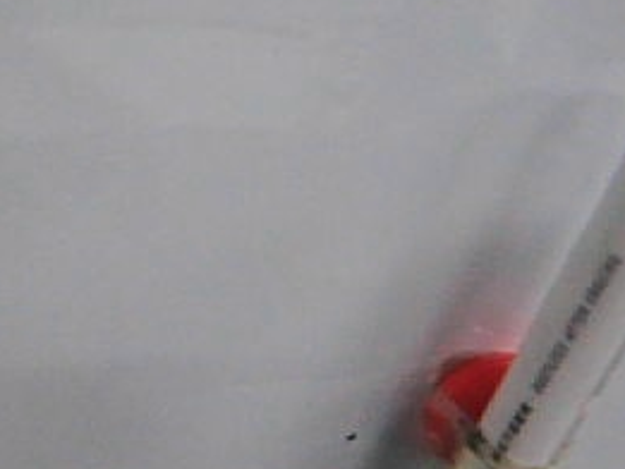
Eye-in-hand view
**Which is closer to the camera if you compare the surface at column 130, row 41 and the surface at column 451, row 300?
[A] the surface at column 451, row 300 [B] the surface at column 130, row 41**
[B] the surface at column 130, row 41

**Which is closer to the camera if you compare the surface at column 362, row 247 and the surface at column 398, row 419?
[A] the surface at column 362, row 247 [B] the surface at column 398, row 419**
[A] the surface at column 362, row 247

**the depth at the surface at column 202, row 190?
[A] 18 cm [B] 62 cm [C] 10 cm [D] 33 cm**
[A] 18 cm

